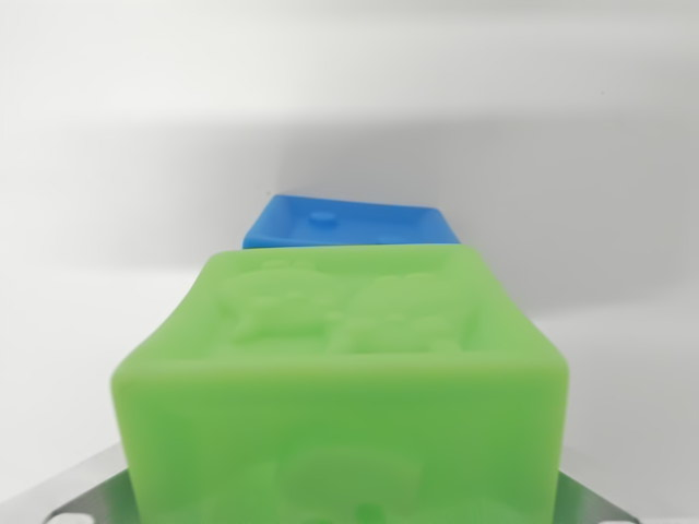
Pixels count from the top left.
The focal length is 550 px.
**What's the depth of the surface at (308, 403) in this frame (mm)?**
It's about 74 millimeters away.

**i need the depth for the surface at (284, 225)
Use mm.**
148 millimeters.

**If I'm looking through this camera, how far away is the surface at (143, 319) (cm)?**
I'd estimate 18.7 centimeters.

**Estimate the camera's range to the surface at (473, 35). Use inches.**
It's about 6.3 inches away.

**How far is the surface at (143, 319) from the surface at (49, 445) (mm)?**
Around 63 millimeters.

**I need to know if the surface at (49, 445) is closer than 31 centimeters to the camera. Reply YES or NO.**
YES

